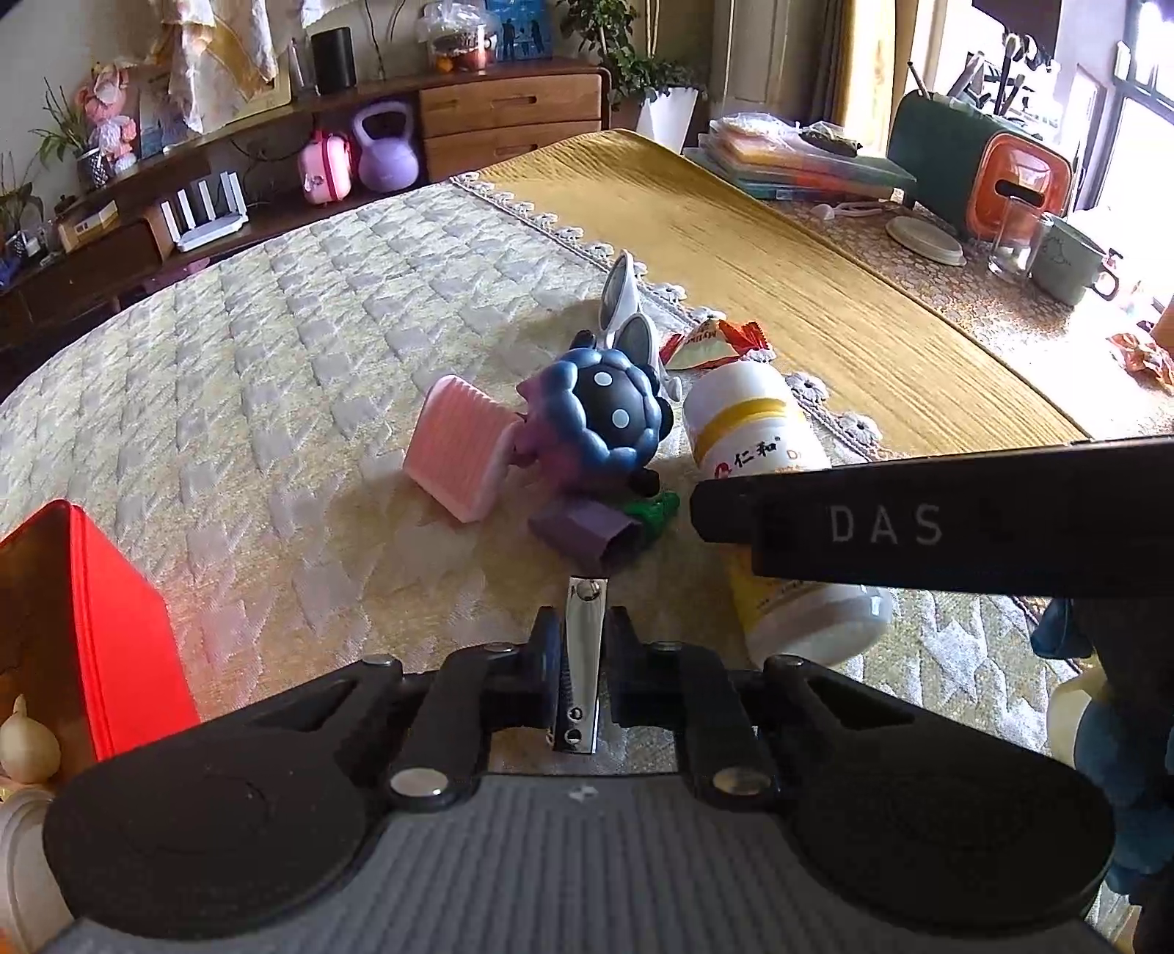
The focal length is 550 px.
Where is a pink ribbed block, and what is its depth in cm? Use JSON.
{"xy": [462, 439], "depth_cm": 19.3}
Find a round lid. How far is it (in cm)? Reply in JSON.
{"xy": [915, 233], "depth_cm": 39.6}
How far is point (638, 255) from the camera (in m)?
0.34
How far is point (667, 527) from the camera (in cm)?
19.7
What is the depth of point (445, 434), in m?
0.20
